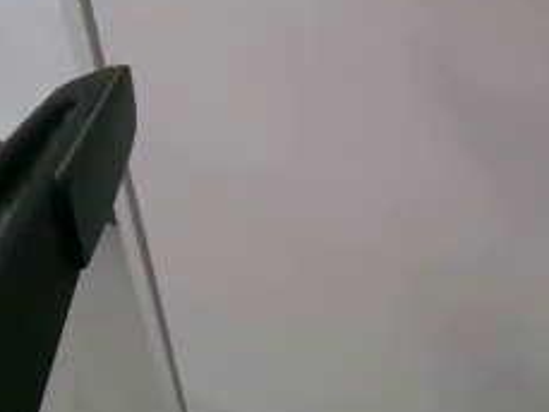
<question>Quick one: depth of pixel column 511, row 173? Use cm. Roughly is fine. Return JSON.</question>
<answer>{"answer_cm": 26}</answer>
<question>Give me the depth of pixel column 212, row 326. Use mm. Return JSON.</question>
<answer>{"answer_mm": 454}</answer>
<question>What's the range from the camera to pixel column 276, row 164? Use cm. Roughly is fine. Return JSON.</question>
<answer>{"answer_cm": 32}</answer>
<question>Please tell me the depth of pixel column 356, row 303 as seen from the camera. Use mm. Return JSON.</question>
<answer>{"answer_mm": 365}</answer>
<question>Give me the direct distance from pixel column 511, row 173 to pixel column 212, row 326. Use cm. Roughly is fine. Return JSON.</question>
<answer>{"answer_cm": 24}</answer>
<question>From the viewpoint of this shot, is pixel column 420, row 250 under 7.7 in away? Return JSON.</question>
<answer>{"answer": false}</answer>
